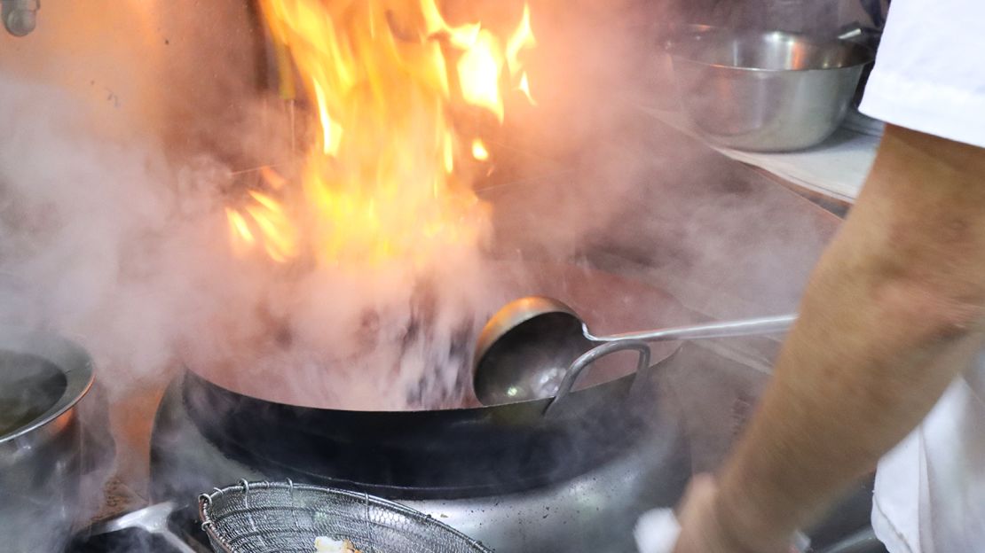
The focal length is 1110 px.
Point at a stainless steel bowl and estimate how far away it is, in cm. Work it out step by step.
Location: (766, 87)
Edges: (674, 82), (854, 89)
Span in pixels = √((854 - 674)² + (89 - 82)²) = 180 px
True span ≈ 21.7 cm
Depth = focal length × true span / span in pixels = 1110 × 21.7 / 180 = 133.8 cm
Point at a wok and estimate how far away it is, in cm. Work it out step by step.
Location: (449, 433)
Edges: (229, 453), (654, 382)
Span in pixels = √((654 - 229)² + (453 - 382)²) = 431 px
True span ≈ 37.7 cm
Depth = focal length × true span / span in pixels = 1110 × 37.7 / 431 = 97.1 cm
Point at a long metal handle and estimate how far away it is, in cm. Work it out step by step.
Location: (705, 330)
Edges: (587, 338), (791, 323)
Span in pixels = √((791 - 587)² + (338 - 323)²) = 205 px
True span ≈ 18.0 cm
Depth = focal length × true span / span in pixels = 1110 × 18.0 / 205 = 97.5 cm
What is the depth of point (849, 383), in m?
0.655
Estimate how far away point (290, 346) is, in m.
1.228
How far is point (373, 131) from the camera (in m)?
1.414
